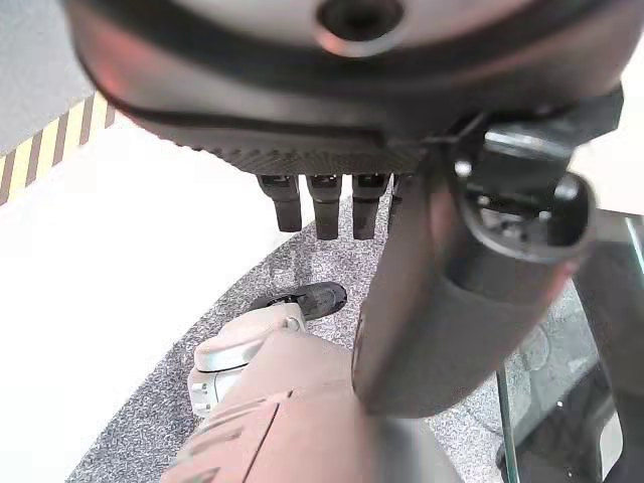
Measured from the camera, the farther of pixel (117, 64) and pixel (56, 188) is pixel (56, 188).
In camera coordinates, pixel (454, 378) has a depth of 2.9 inches.
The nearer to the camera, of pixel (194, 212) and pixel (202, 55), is pixel (202, 55).
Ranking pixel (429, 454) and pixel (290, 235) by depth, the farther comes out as pixel (290, 235).
